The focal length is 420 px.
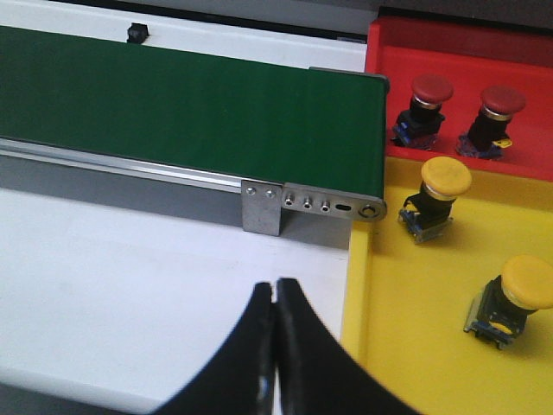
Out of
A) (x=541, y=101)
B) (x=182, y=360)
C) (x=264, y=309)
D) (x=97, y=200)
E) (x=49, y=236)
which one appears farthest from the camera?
(x=541, y=101)

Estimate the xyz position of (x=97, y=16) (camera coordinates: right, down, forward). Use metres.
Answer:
(-0.249, -0.254, 0.604)

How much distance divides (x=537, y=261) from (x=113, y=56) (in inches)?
15.72

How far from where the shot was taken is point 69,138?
1.144ft

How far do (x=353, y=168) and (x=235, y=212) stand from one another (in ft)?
0.40

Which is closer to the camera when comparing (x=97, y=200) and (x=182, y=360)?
(x=182, y=360)

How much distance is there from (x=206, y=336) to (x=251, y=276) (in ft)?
0.20

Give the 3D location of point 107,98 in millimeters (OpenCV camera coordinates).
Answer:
(-148, -88, 381)

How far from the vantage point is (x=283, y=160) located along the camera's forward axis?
0.34 meters

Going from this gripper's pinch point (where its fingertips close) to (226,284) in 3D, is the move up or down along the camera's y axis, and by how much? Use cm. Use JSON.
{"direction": "down", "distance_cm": 4.0}

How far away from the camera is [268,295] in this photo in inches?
4.03

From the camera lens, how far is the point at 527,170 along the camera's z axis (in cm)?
39.0

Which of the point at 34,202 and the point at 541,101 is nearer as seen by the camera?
the point at 34,202

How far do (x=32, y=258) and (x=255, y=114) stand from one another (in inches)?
8.83

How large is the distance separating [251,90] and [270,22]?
243 mm

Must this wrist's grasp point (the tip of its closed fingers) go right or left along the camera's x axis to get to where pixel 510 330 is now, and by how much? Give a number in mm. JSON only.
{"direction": "right", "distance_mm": 156}

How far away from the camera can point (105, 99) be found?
1.246ft

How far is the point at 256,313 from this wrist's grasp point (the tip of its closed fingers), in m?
0.03

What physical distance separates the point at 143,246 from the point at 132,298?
0.157 ft

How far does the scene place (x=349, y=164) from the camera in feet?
1.11

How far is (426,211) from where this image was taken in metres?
0.35

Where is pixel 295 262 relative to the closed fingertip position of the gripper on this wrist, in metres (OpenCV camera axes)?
(0.015, 0.024, 0.248)

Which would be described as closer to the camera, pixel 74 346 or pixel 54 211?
pixel 74 346

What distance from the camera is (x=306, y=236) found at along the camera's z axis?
1.247 feet

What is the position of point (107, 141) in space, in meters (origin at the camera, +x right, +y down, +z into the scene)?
(-0.135, -0.046, 0.348)

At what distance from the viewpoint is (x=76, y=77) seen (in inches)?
15.68

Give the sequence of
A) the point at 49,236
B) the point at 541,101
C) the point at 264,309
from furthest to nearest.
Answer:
1. the point at 541,101
2. the point at 49,236
3. the point at 264,309
